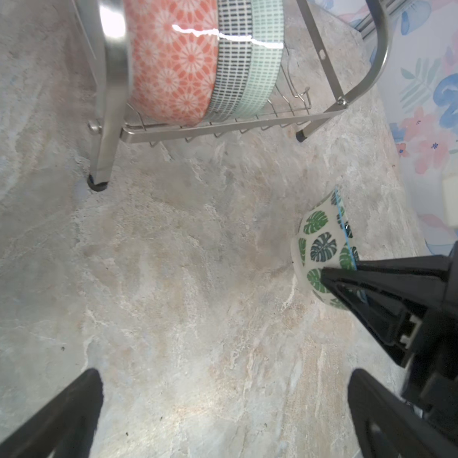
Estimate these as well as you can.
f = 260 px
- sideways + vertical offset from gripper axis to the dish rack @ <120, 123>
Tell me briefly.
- About 0.062 meters left and 0.075 meters up.
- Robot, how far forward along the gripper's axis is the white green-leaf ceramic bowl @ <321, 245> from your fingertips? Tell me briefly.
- Estimated 0.127 meters.
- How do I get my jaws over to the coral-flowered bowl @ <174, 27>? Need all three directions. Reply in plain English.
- 0.026 meters left, 0.118 meters up and 0.105 meters forward in the gripper frame.
